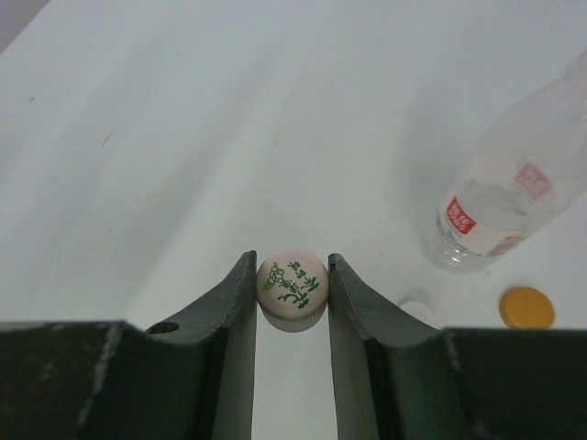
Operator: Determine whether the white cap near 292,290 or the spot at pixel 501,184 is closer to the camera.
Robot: the white cap near 292,290
